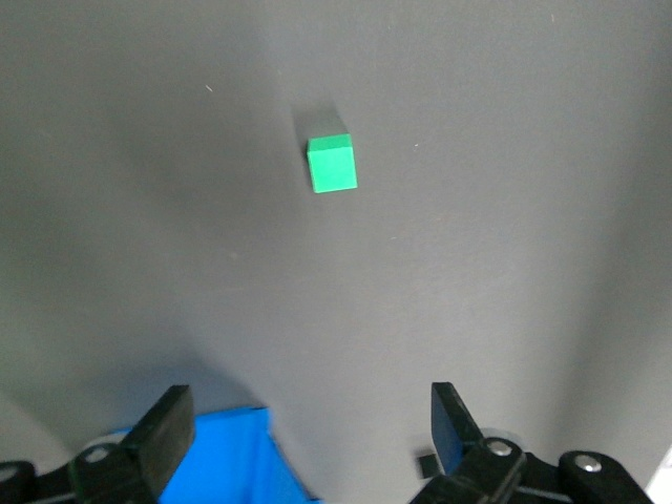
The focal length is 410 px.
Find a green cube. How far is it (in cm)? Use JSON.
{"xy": [330, 152], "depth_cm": 32.2}
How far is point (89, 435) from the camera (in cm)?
56.4
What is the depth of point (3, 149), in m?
0.339
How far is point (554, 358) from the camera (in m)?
0.516
